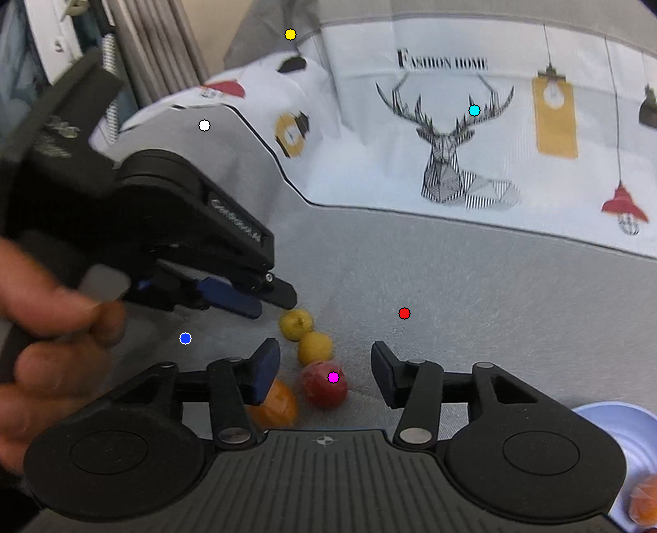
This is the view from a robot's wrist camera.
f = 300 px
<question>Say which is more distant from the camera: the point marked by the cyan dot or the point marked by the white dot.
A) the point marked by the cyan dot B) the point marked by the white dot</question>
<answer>A</answer>
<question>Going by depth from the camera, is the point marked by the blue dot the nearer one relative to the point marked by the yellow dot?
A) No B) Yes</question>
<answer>B</answer>
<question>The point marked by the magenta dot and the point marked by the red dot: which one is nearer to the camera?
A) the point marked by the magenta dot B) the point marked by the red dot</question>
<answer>A</answer>
